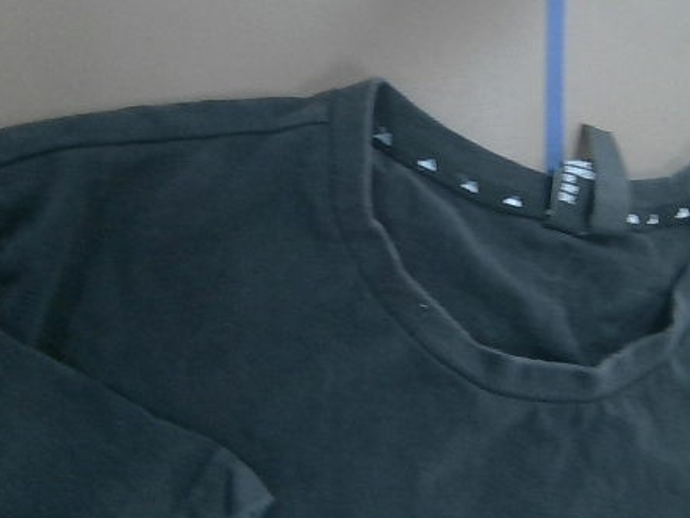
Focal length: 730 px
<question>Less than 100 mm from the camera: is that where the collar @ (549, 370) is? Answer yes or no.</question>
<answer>No.</answer>
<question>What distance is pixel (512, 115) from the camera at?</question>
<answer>311 mm.</answer>
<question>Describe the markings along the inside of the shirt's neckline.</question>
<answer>small white triangular logos</answer>
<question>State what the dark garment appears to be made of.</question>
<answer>It appears to be made of soft knit fabric, such as cotton.</answer>
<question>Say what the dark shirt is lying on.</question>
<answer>The shirt is lying on a plain beige-grey surface.</answer>
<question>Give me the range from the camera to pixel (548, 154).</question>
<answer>315 mm.</answer>
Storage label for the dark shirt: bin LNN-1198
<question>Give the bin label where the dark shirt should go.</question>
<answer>LNN-1198</answer>
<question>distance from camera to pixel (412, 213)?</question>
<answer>279 mm.</answer>
